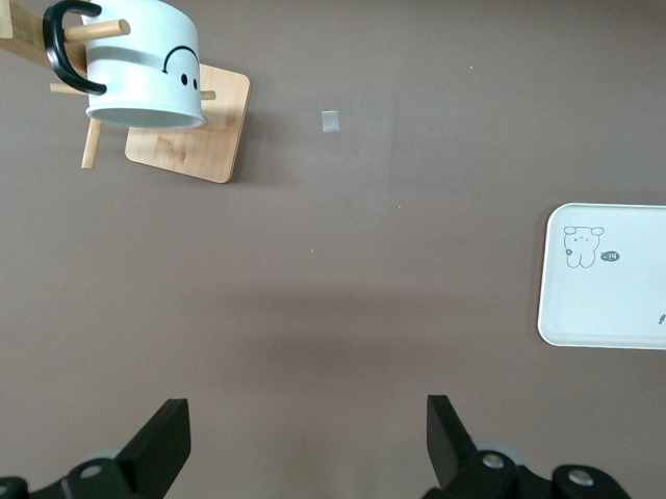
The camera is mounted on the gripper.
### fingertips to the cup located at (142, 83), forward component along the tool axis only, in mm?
165 mm

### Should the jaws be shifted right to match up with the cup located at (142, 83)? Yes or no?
no

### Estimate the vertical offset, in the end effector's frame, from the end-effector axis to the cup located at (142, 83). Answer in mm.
up 182 mm

